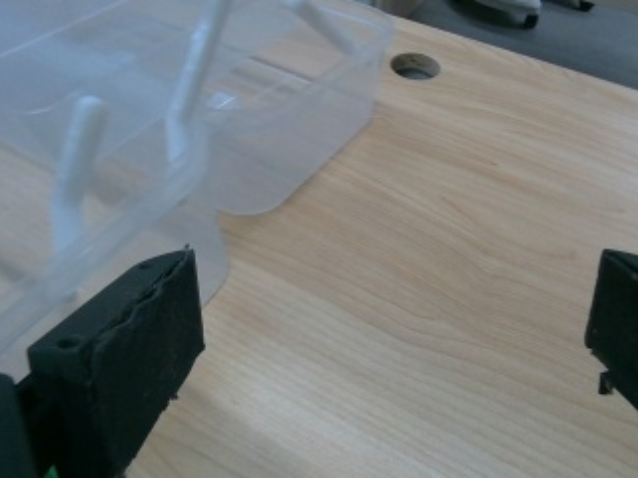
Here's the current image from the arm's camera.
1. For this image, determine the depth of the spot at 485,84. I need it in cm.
40.1
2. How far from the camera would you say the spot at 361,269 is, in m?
0.274
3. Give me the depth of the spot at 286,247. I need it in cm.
28.5
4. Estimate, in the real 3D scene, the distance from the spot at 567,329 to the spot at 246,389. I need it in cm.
18.7
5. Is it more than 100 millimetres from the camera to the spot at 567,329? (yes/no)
yes
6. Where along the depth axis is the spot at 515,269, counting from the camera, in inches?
10.7
